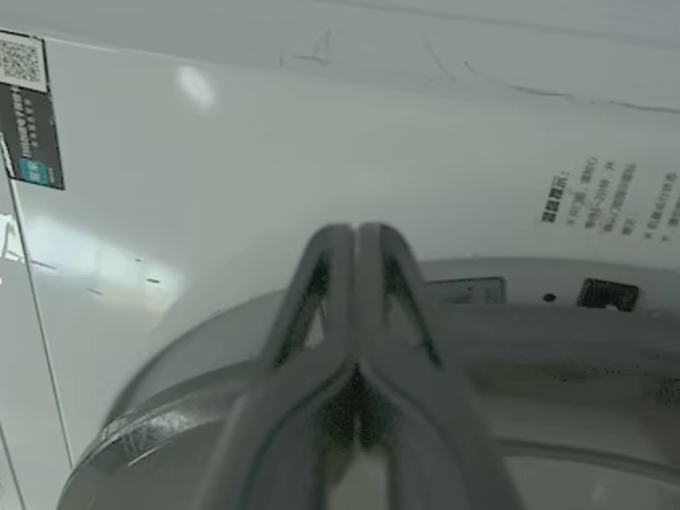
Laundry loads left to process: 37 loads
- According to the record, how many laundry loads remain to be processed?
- There are 37 loads left to process.
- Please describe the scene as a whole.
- A grey gripper points toward a glossy white appliance that appears to be a front-loading washing machine, with a large rounded door in the lower part of the view. A dark label with a QR code is at the upper left, and small dark printed text is on the right.
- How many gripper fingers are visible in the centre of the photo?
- Two fingers.
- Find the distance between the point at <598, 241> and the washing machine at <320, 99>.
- about 11.0 centimetres
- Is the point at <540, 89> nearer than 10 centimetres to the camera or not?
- no
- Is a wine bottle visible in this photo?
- No, none is visible.
